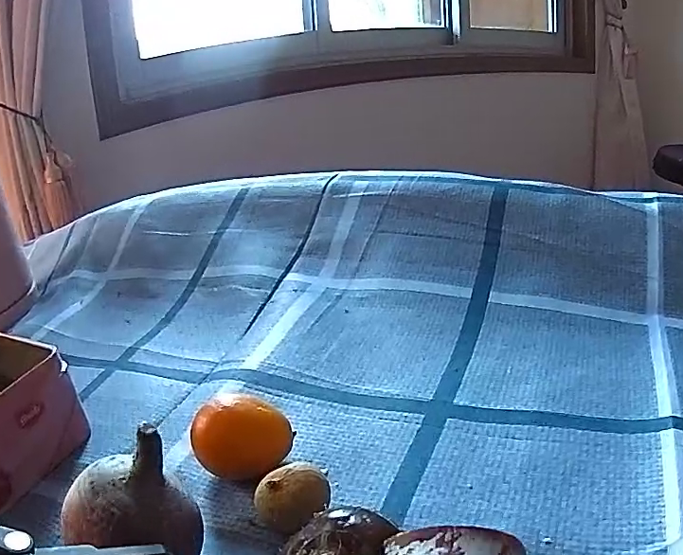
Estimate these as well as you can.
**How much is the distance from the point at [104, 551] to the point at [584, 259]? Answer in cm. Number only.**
30.8

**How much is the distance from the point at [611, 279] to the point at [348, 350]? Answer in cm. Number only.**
16.3

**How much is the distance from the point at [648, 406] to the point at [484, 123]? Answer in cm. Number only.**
174.7

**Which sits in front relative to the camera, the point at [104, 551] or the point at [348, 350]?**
point at [104, 551]

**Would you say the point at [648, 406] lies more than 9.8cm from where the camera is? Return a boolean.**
True

